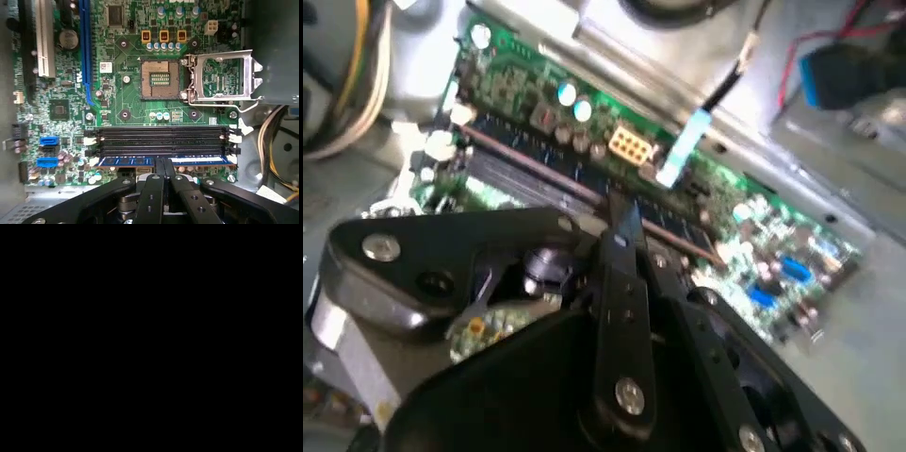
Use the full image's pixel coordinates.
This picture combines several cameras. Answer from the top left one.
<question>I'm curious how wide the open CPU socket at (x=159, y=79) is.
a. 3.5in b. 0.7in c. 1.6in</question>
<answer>c</answer>
